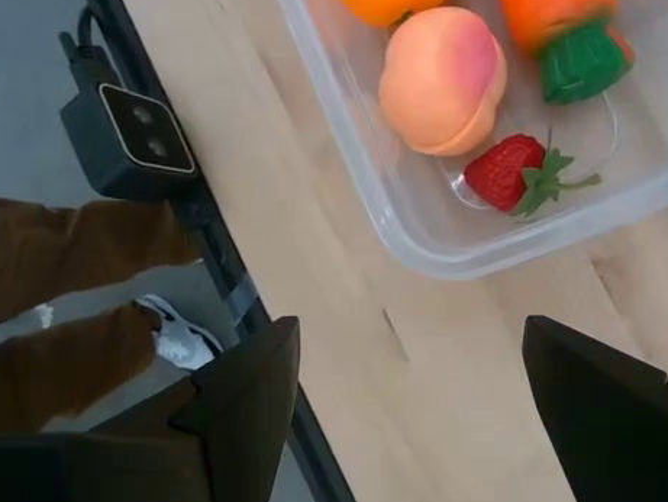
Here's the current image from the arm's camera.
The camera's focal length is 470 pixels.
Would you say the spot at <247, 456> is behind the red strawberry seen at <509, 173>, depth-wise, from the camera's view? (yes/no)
no
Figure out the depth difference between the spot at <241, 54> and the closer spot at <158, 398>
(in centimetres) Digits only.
18.5
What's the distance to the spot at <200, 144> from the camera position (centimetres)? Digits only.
26.1
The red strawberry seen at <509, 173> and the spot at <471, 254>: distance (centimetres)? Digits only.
6.8
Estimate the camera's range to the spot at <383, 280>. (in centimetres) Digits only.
22.7
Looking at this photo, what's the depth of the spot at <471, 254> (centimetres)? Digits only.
13.1
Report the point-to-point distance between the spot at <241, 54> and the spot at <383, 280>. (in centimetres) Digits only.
14.2
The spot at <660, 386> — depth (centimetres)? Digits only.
6.6
